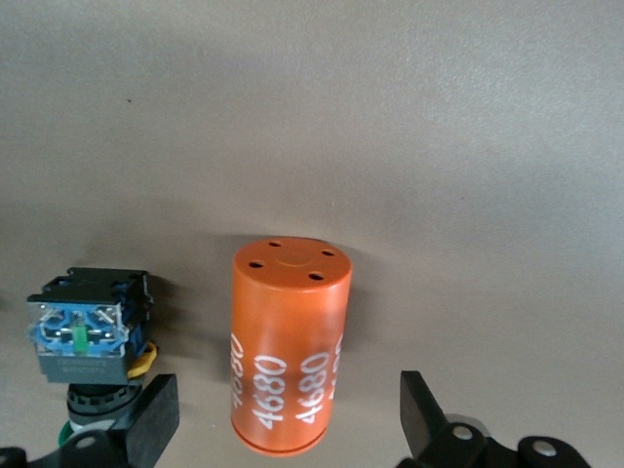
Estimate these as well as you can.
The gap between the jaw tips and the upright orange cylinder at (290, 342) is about 1.6 in.
